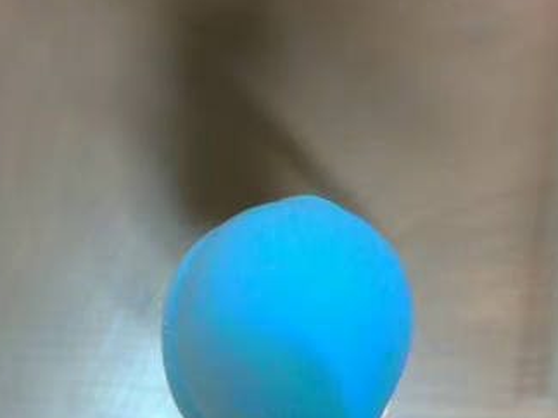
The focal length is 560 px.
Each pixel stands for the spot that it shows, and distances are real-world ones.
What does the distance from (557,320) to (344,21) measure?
0.143m

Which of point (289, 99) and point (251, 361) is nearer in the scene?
point (251, 361)

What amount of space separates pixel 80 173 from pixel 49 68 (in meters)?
0.039

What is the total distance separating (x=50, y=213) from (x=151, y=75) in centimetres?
6.2

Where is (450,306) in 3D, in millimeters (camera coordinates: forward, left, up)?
(223, -69, -39)

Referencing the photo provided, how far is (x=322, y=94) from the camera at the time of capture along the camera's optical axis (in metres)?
0.212

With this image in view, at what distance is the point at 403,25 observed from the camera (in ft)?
0.698

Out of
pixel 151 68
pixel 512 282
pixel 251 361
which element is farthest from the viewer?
pixel 512 282

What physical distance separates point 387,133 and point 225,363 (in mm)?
160

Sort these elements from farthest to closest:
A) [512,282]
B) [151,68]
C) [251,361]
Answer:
[512,282], [151,68], [251,361]

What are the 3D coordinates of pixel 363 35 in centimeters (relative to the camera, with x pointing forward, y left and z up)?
(21.2, -3.2, 6.5)

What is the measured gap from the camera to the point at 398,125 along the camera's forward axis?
0.216 meters

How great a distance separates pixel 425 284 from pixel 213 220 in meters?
0.088

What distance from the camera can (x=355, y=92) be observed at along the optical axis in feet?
0.699

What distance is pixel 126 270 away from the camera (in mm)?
210

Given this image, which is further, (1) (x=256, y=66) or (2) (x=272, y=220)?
(1) (x=256, y=66)

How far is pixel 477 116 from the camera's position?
21.8 cm

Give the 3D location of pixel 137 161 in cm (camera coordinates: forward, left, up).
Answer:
(20.7, 5.2, 1.7)

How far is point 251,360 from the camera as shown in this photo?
0.229 ft

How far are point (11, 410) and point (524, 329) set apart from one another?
20.4cm

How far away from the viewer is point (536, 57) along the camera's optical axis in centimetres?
21.9

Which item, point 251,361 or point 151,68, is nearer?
point 251,361

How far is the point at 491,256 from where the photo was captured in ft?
0.733
